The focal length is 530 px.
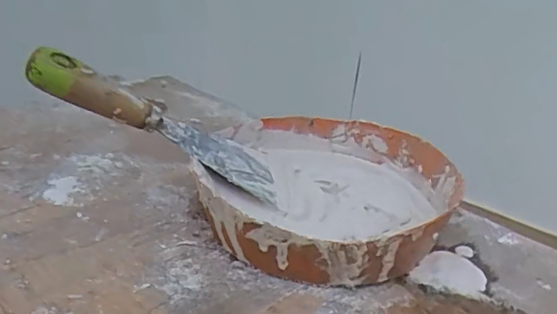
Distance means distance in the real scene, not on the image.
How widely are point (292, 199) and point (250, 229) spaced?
75 mm

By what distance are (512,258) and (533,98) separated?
17.8 cm

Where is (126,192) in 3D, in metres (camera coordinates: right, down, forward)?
(-0.117, 0.028, 0.406)

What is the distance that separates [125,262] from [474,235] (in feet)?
0.82

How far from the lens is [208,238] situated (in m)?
0.36

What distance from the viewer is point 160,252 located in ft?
1.12

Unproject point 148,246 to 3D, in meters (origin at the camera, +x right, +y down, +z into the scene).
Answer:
(-0.085, 0.058, 0.345)

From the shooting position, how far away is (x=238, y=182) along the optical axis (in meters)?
0.37

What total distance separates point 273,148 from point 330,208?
7.6cm

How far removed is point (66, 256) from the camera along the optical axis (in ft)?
1.06

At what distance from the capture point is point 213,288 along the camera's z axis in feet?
1.03

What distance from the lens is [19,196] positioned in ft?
1.26

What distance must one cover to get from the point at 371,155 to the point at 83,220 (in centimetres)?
23.4

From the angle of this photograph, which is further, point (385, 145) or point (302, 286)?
point (385, 145)

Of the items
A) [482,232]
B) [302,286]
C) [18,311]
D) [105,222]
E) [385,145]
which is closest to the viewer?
[18,311]

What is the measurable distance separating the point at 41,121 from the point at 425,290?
377 millimetres

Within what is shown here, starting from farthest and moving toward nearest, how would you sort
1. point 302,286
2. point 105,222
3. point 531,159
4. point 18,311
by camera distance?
1. point 531,159
2. point 105,222
3. point 302,286
4. point 18,311

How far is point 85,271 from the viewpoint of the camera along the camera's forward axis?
12.37 inches

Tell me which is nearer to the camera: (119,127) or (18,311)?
(18,311)

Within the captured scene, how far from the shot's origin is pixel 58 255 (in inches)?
12.76

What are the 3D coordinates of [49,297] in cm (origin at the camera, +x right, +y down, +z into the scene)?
(-12.7, 7.8, 29.3)

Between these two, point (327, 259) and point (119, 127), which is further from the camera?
point (119, 127)

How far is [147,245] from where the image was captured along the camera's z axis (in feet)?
1.14
